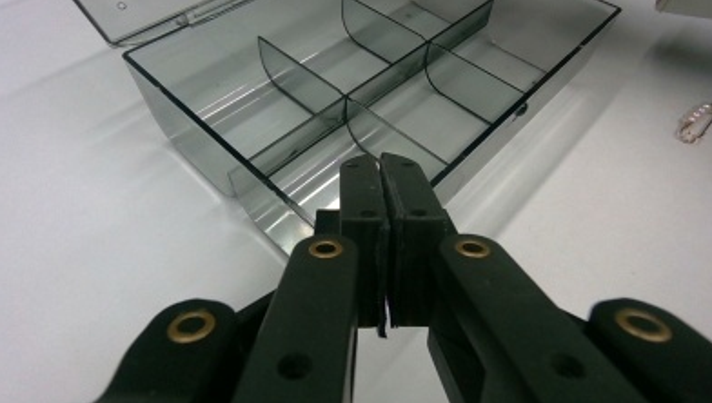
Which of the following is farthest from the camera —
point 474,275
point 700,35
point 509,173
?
point 700,35

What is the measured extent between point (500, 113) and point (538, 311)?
16.3cm

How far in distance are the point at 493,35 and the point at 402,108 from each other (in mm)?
85

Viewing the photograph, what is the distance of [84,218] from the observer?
0.159 meters

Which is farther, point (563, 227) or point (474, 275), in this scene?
point (563, 227)

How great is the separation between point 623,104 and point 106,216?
0.857ft

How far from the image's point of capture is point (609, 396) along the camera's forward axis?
0.045 metres

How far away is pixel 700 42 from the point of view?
25.1 centimetres

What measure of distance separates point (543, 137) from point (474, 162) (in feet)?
0.235

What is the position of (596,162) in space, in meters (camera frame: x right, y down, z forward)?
(0.115, -0.019, 0.190)

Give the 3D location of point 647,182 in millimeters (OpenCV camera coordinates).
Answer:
(136, -9, 184)

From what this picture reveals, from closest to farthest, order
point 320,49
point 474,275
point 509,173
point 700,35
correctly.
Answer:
point 474,275 → point 509,173 → point 320,49 → point 700,35

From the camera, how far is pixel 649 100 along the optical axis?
0.218 metres

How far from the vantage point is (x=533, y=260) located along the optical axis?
6.22 inches

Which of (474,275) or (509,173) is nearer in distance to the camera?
(474,275)

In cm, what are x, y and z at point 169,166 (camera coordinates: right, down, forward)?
(-8.4, -1.6, 17.6)

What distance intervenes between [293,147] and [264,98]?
50mm

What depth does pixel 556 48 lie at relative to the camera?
21.3 centimetres

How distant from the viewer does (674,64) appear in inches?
9.38

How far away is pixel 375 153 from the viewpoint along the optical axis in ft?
0.599

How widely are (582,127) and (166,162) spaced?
0.204m

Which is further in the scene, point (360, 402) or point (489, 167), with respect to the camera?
point (489, 167)

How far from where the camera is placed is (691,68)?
236mm
